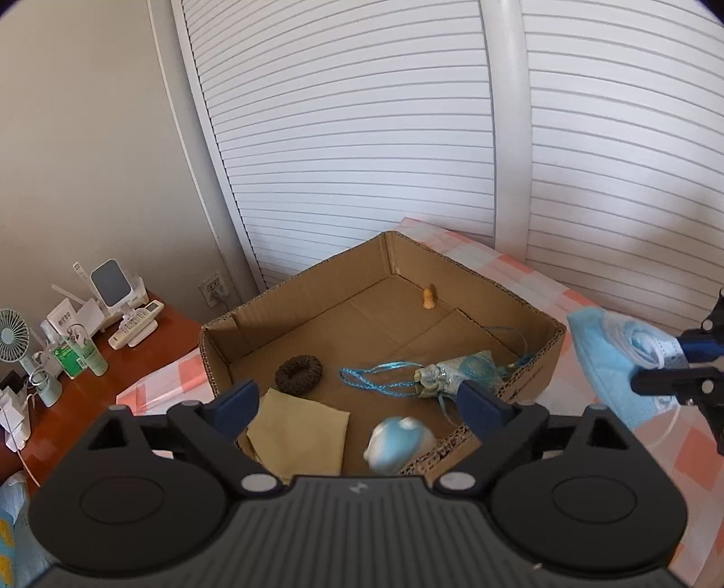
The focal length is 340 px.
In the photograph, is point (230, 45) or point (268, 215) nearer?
point (230, 45)

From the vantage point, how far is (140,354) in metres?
0.50

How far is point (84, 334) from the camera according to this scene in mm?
436

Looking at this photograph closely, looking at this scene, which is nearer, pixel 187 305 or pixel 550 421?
pixel 550 421

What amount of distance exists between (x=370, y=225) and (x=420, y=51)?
1.127 ft

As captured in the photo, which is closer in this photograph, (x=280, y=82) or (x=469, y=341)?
(x=469, y=341)

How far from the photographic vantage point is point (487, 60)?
32.2 cm

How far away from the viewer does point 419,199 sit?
0.54 meters

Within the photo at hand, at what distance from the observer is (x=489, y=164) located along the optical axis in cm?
43.1

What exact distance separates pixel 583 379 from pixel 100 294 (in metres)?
0.72

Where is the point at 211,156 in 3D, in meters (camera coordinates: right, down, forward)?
(-0.392, -0.390, 0.784)

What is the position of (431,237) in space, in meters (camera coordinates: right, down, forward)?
(0.110, -0.098, 0.500)

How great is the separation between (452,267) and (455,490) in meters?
0.28

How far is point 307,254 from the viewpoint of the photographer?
81.3 centimetres

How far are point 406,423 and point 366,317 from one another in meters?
0.18

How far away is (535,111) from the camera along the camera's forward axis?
1.038 feet

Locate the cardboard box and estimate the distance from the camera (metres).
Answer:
(534,385), 0.226 metres

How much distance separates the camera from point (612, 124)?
0.26 metres
